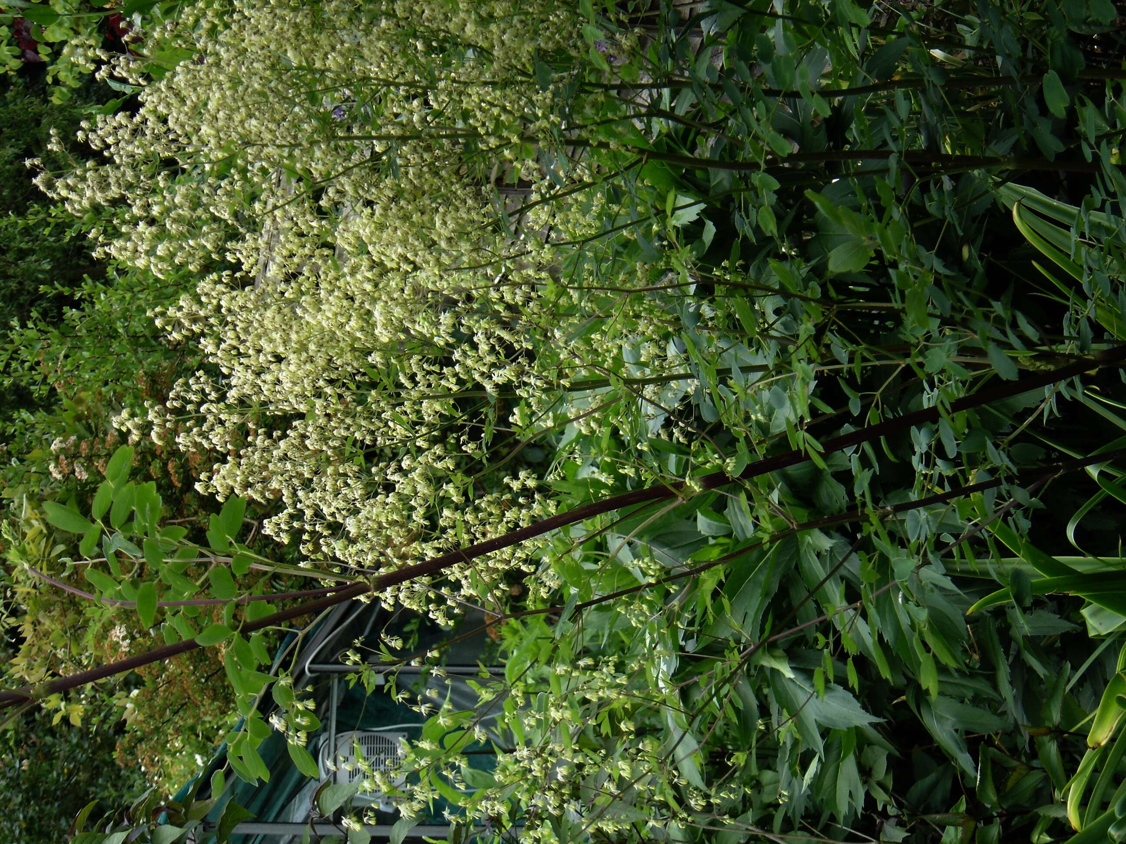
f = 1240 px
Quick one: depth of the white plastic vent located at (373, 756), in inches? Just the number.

166.0

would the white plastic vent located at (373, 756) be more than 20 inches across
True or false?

False.

